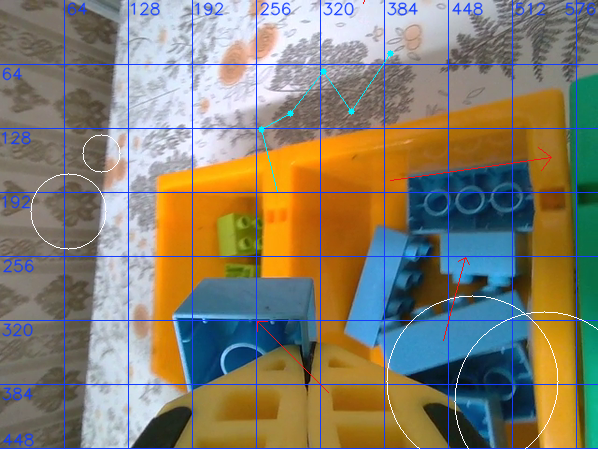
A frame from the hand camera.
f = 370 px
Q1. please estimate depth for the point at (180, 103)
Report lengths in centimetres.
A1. 39.9 centimeters

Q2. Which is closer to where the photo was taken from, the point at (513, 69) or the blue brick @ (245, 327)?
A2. the blue brick @ (245, 327)

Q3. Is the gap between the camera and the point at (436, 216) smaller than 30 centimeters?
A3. yes

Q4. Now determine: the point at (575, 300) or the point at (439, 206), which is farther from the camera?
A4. the point at (439, 206)

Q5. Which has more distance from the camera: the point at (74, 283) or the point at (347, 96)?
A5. the point at (74, 283)

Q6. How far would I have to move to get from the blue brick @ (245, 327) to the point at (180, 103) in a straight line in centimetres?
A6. 36.6 centimeters

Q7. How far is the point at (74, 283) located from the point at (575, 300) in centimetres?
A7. 63.2 centimeters

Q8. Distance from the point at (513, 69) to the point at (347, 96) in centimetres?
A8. 10.4 centimeters

